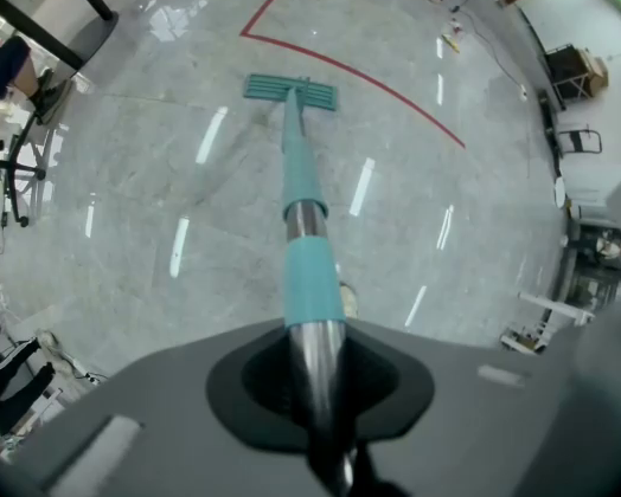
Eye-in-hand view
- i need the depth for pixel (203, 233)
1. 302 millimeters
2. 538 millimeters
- 2
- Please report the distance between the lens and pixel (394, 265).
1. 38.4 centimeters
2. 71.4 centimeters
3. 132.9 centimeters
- 2
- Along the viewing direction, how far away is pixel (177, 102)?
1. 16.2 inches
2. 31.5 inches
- 1
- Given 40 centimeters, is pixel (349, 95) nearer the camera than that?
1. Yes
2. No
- 2
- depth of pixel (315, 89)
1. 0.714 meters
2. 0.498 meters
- 2
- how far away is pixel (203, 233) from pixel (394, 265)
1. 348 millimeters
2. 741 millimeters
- 2
